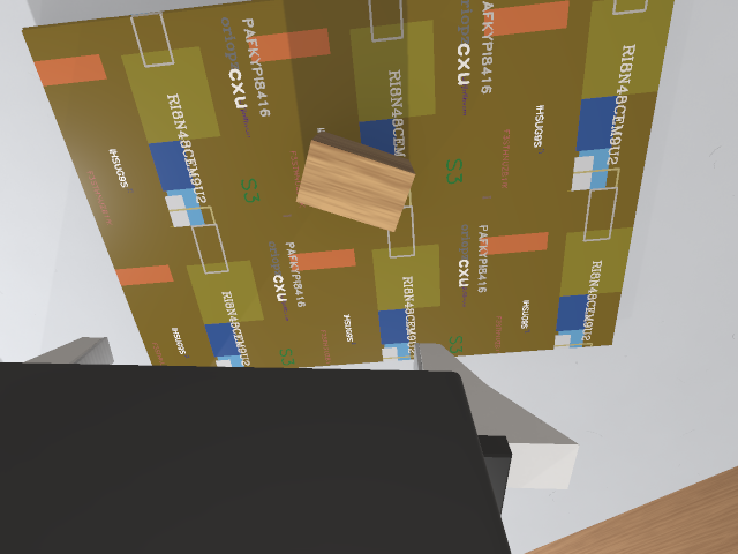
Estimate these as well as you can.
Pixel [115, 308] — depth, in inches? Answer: It's roughly 8.7 in from the lens.
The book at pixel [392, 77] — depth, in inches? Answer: It's roughly 6.4 in from the lens.
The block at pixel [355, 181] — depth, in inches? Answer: It's roughly 5.9 in from the lens.
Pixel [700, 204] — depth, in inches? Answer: It's roughly 7.6 in from the lens.
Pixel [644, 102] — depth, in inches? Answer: It's roughly 6.5 in from the lens.
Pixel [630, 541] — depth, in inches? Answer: It's roughly 49.4 in from the lens.
